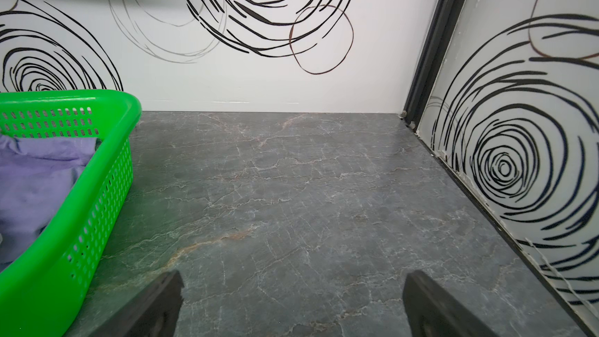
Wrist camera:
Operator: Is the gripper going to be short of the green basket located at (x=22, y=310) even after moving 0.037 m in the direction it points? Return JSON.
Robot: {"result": false}
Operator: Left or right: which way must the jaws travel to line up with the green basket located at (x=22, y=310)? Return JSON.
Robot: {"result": "left"}
